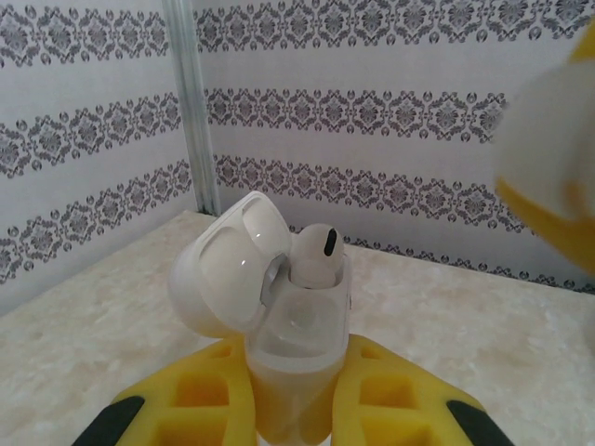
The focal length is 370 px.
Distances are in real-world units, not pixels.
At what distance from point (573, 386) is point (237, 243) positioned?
0.420 meters

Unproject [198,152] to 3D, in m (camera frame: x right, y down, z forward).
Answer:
(-0.194, -0.154, 0.766)

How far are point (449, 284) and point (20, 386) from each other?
20.84 inches

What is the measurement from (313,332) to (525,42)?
1.772 feet

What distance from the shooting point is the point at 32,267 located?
528 mm

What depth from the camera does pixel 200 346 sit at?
16.78 inches

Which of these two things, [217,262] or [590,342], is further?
[590,342]

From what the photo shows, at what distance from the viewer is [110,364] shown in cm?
40.6

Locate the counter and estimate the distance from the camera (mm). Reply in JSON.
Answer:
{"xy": [84, 325], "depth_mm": 466}

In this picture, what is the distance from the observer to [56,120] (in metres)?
0.525

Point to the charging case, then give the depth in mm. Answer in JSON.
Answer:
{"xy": [296, 339], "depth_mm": 76}

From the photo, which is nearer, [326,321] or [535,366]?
[326,321]

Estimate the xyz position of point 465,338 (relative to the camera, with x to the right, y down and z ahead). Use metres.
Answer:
(0.199, 0.129, 0.416)

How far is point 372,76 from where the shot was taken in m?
0.560

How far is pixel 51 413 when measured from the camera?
13.93 inches

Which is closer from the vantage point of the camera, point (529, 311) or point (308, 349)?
point (308, 349)

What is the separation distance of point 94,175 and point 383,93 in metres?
0.480

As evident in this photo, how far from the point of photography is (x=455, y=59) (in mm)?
499

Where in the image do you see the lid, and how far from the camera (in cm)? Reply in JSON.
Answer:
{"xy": [223, 269], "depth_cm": 7.7}

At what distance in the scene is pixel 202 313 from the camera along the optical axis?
67mm
